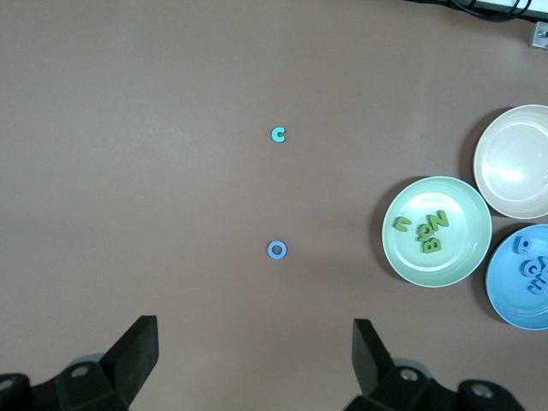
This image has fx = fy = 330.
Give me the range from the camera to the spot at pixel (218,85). 564 mm
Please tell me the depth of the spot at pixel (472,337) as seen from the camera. 627 mm
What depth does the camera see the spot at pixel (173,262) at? 592 mm
